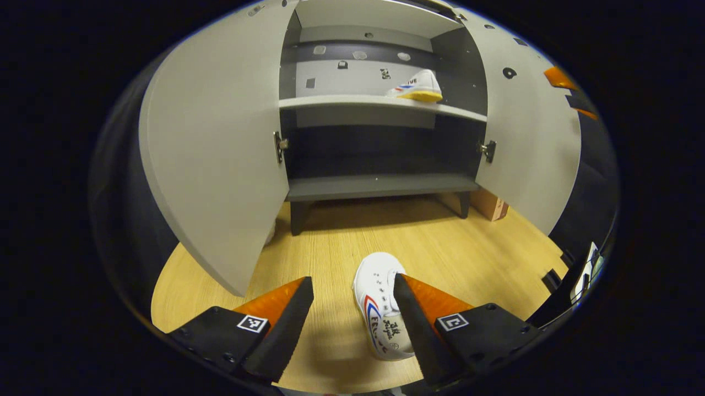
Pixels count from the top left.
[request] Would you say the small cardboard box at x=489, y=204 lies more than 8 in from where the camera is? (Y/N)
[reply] Y
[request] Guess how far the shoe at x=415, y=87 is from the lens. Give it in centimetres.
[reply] 26.1 cm
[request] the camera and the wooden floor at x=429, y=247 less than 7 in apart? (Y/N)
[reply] N
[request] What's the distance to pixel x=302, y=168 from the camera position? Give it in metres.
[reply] 0.453 m
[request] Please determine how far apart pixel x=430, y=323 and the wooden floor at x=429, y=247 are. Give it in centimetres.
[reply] 32.1 cm
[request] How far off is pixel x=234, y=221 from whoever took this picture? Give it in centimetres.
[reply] 15.3 cm
